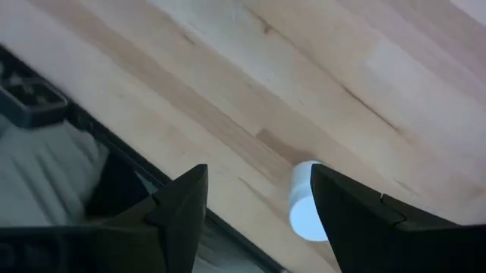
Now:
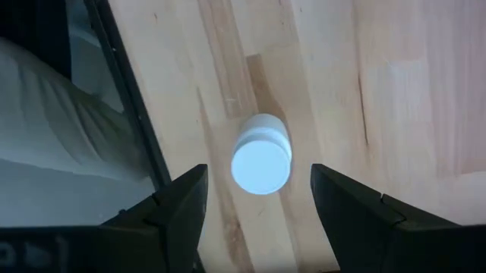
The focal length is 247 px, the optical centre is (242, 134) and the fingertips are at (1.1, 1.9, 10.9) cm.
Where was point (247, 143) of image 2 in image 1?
[298, 201]
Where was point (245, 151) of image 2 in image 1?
[299, 208]
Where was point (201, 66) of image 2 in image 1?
[231, 162]
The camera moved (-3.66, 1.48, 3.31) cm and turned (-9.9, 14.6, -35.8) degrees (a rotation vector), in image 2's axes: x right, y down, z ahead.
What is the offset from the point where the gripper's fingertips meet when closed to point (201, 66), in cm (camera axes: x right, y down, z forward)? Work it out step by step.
In image 1: (231, 162)
Lens distortion: small
Without the rotation = (231, 162) rotated by (9.9, -14.6, 35.8) degrees = (168, 90)
Parallax in x = 168 − 201 = -33 px
Pixels from centre = 168 − 242 = -74 px
Depth = (focal length × move right − pixels from centre × move ahead) / parallax = (247 × (-3.66) − (-74) × 3.31) / (-33) = (-904.02 − (-244.94)) / (-33) = -659.08 / (-33) = 20.0 cm
Right of the camera = (x − centre x) × depth / focal length = (201 − 242) × 20.0 / 247 = -3.3 cm
Down from the camera = (y − centre y) × depth / focal length = (66 − 134) × 20.0 / 247 = -5.5 cm
From the fingertips = (right, down, depth) − fingertips = (-3.3, -5.5, 20.0) − (1.1, 1.9, 10.9) = (-4.4, -7.4, 9.1) cm
Would closing now pinch that exact spot? no
